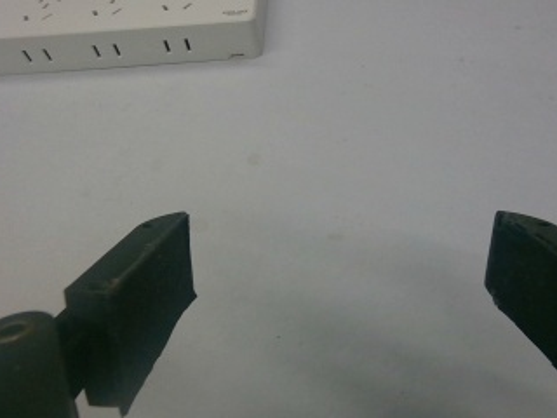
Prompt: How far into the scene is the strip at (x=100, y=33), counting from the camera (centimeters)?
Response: 22.8 centimeters.

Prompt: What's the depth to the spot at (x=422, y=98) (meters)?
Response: 0.194 meters.

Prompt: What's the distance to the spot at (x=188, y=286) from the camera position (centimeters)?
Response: 9.5 centimeters.

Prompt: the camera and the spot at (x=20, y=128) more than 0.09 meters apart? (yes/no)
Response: Yes.

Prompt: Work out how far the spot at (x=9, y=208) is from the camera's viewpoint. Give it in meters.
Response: 0.180 meters.

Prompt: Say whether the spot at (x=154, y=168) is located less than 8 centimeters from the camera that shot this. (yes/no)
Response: No.

